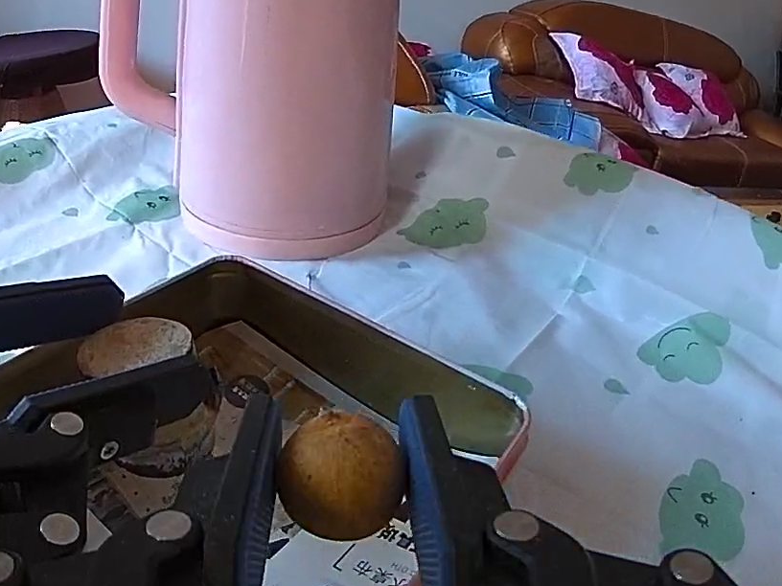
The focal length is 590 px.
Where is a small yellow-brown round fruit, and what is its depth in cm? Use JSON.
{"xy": [340, 472], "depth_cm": 9.9}
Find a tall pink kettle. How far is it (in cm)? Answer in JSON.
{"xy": [277, 113], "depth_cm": 31.3}
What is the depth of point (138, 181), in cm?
41.4
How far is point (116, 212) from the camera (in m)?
0.37
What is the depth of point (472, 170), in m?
0.40
